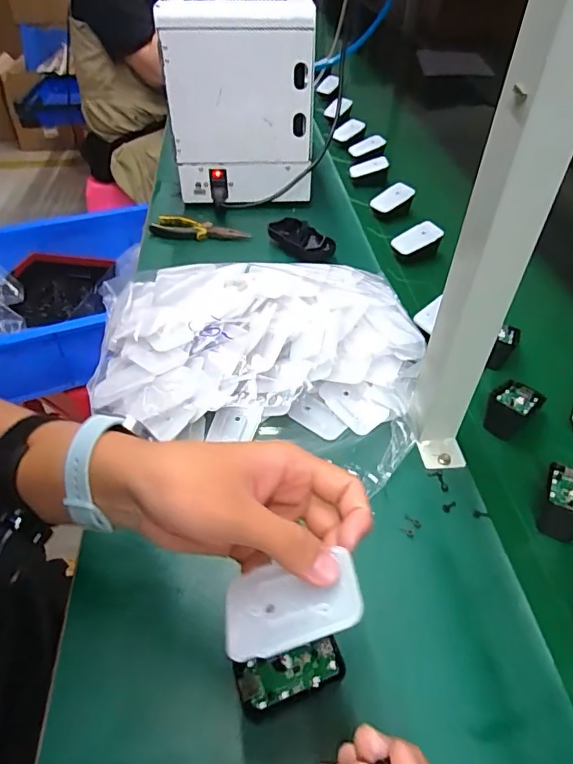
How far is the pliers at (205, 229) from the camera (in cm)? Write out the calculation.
Opposite edges: (149, 228), (249, 235)
Real span across the view ≈ 15.5 cm
Span in pixels = √((249 - 149)² + (235 - 228)²) = 100 px
Focal length ≈ 490 px
Distance from the camera = focal length × real span / span in pixels = 490 × 15.5 / 100 = 76.0 cm
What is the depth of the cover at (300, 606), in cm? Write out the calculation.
Opposite edges: (224, 622), (360, 587)
Real span across the view ≈ 6.9 cm
Span in pixels = √((360 - 224)² + (622 - 587)²) = 140 px
Distance from the camera = focal length × real span / span in pixels = 490 × 6.9 / 140 = 24.1 cm
